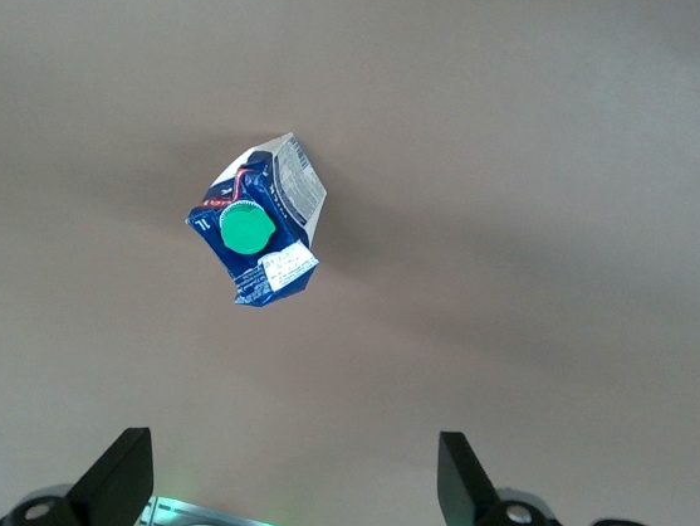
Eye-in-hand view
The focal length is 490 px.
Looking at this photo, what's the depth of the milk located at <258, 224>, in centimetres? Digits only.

30.2

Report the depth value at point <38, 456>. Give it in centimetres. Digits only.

61.7

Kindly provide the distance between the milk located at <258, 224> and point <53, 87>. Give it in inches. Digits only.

12.1

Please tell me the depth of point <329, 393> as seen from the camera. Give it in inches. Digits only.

22.9

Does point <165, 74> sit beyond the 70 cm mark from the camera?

no

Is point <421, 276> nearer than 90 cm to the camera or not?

yes

